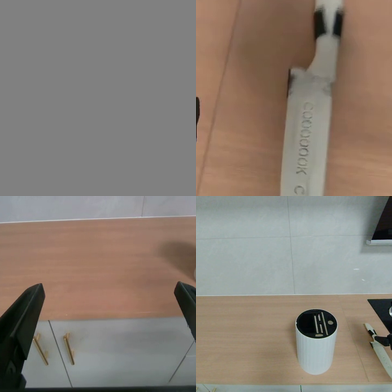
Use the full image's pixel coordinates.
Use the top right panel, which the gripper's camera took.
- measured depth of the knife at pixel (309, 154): 9.9 inches.
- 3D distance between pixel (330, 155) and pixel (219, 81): 5.6 inches.
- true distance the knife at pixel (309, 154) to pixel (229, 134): 3.3 inches.
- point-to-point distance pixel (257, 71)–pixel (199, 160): 4.4 inches.
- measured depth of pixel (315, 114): 10.3 inches.
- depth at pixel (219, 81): 11.2 inches.
